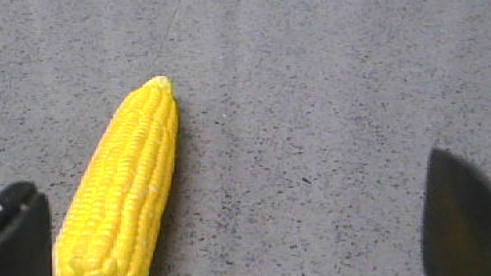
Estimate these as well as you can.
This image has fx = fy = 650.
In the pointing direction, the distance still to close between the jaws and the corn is 17.9 centimetres.
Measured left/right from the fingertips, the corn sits 5.8 centimetres left.
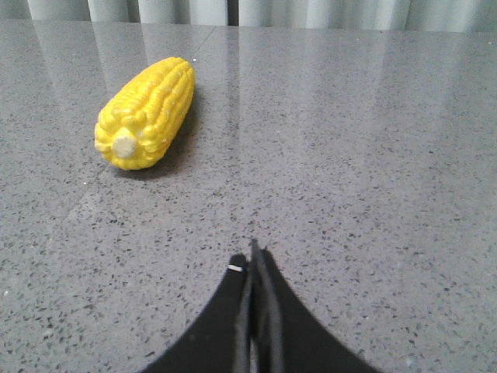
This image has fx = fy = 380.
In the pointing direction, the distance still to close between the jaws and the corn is 14.2 centimetres.
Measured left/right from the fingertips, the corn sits 6.7 centimetres left.
